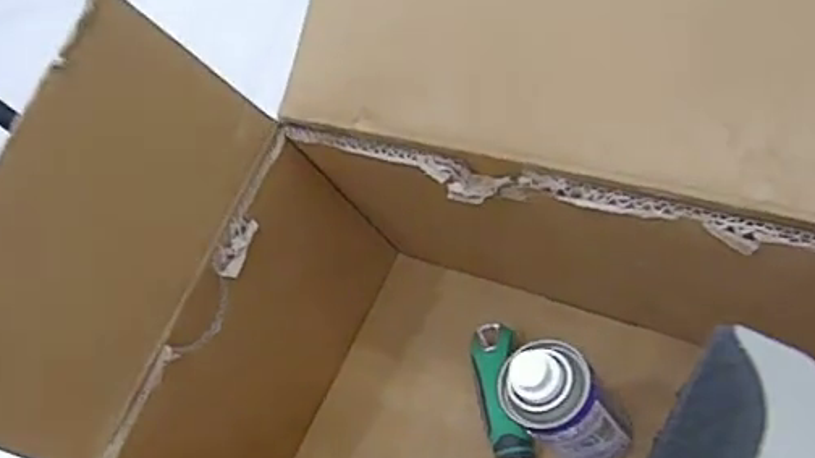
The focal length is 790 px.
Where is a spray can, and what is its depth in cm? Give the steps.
Location: (548, 384)
Edges: (526, 429), (597, 386)
Span in the image = √((597 − 526)² + (429 − 386)²) = 83 px
Actual span ≈ 3.8 cm
Distance = focal length × actual span ÷ span in the image = 790 × 3.8 ÷ 83 = 36.2 cm
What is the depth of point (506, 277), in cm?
48.4
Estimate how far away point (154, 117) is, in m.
0.415
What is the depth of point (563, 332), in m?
0.465
